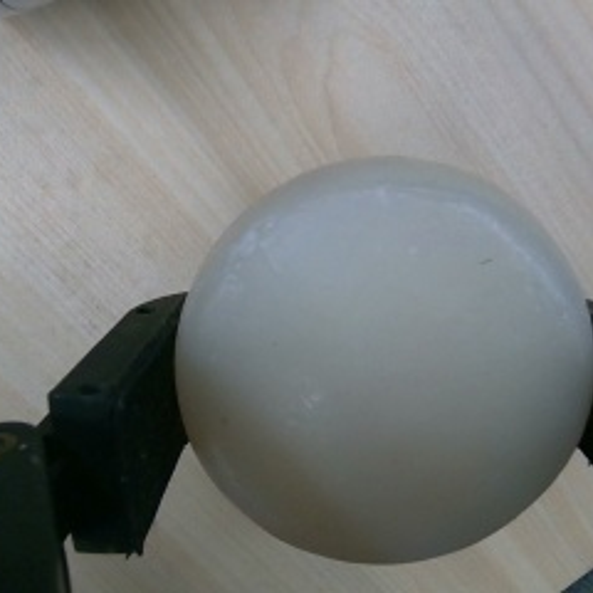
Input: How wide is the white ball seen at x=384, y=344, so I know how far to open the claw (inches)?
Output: 2.5 in
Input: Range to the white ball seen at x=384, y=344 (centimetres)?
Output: 7.5 cm
